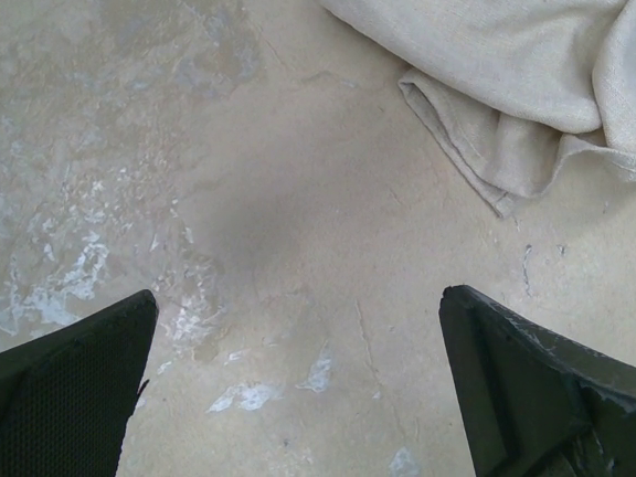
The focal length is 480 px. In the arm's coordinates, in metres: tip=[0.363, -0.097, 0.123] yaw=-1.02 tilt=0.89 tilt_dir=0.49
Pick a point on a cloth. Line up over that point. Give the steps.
Cloth: pixel (575, 46)
Spot straight below the gripper: (300, 274)
Gap right in the picture: about 0.142 m
Gap up in the picture: about 0.120 m
Picture right, in the arm's axes = (cos(yaw), sin(yaw)) = (cos(-1.02), sin(-1.02)) = (0.523, -0.852)
Picture up, in the arm's axes = (-sin(yaw), cos(yaw)) = (0.852, 0.523)
Move = gap right * picture right + gap up * picture up = 0.142 * (0.523, -0.852) + 0.120 * (0.852, 0.523) = (0.177, -0.058) m
New position = tip + move = (0.363, -0.097) + (0.177, -0.058) = (0.540, -0.155) m
Length of the move = sqrt(0.177^2 + (-0.058)^2) = 0.186 m
Lined up before moving (within 0.02 m)? 0.186 >= 0.02, so no
